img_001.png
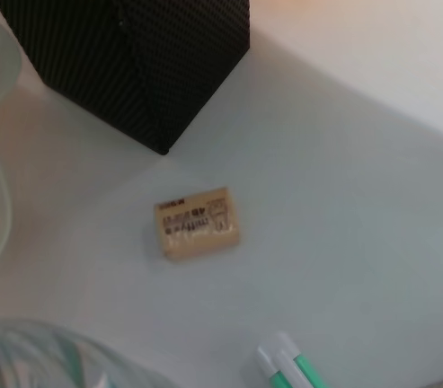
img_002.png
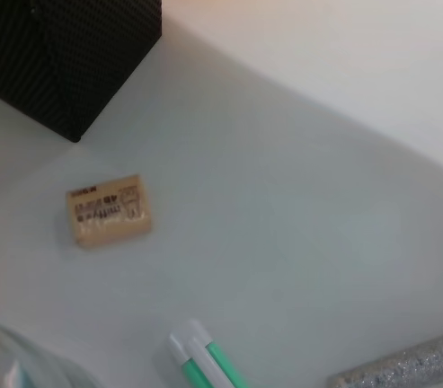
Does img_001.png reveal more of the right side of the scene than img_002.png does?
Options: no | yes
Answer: no
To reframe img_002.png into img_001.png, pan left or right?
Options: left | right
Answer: left
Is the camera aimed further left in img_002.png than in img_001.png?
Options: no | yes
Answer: no
